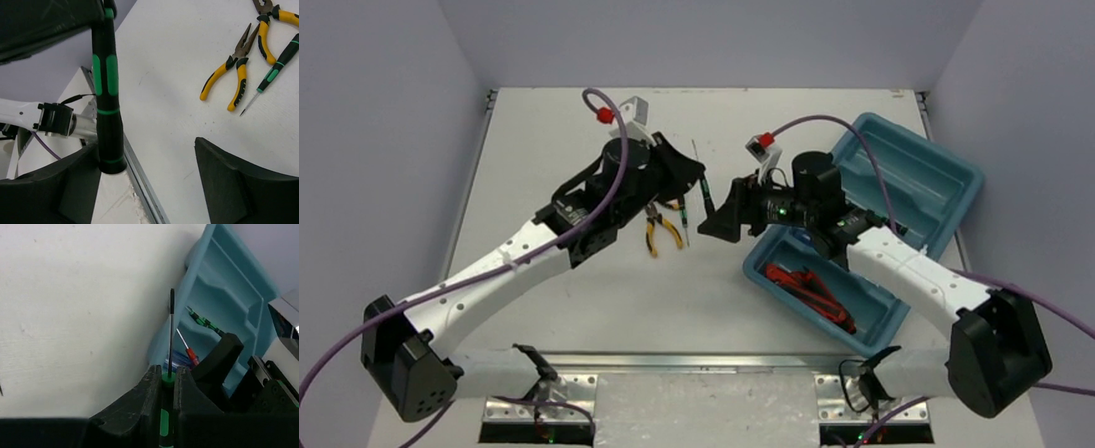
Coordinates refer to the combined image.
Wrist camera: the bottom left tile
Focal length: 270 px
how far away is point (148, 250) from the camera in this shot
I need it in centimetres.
~55.0 cm
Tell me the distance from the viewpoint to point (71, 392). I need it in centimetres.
~40.1 cm
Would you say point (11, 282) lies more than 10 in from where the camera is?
yep
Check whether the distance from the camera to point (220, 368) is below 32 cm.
yep
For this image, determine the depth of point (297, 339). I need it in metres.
~0.165 m
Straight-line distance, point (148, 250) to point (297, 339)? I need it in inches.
~17.0 in
